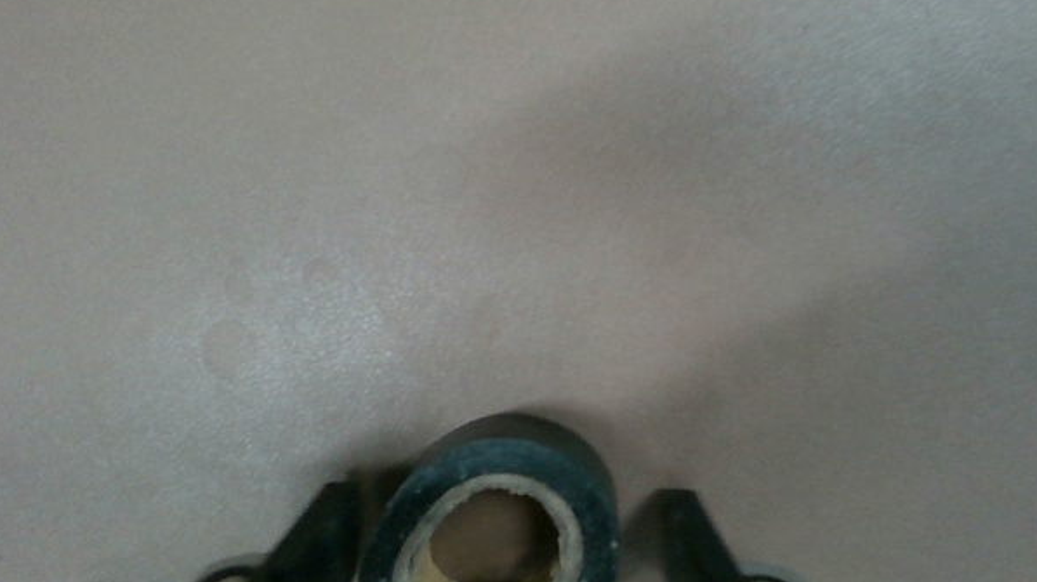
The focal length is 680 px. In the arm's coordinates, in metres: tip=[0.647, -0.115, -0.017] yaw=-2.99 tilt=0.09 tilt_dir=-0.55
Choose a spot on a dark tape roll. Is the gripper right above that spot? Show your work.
Dark tape roll: at (494, 568)
Going straight down, the gripper lands at: (508, 541)
Gap right in the picture ~ -0.001 m
Gap up in the picture ~ 0.001 m
Picture right, in the arm's axes = (cos(yaw), sin(yaw)) = (cos(-2.99), sin(-2.99)) = (-0.989, -0.151)
Picture up, in the arm's axes = (-sin(yaw), cos(yaw)) = (0.151, -0.989)
Move = gap right * picture right + gap up * picture up = -0.001 * (-0.989, -0.151) + 0.001 * (0.151, -0.989) = (0.001, -0.001) m
Goal = tip + move = (0.647, -0.115) + (0.001, -0.001) = (0.648, -0.116) m
Distance to move = sqrt(0.001**2 + (-0.001)**2) = 0.001 m
Lined up (within 0.02 m)? 0.001 < 0.02, so yes
